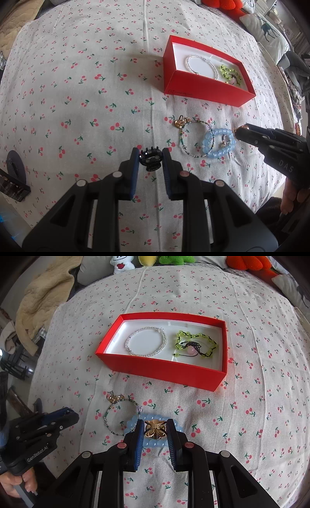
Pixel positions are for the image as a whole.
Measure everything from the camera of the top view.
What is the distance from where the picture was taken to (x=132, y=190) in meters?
0.066

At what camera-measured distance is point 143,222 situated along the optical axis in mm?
117

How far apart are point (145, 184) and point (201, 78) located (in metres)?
0.156

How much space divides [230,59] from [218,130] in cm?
15.8

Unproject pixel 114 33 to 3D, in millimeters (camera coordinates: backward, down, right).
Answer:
(-198, -193, -78)

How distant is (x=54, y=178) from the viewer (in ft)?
0.375

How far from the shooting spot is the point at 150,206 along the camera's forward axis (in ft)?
0.414

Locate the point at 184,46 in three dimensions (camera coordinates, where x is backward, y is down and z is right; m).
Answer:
(-0.176, -0.135, 0.062)

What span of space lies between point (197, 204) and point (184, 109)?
15.2cm

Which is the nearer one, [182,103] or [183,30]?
[182,103]

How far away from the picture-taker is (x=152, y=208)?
0.411ft

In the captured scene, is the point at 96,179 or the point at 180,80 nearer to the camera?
the point at 96,179

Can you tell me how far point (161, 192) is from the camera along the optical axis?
0.440 feet

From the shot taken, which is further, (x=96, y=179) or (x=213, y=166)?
(x=213, y=166)

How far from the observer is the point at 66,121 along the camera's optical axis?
141mm

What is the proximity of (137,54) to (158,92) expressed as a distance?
0.287 feet

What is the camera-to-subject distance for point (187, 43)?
174 millimetres
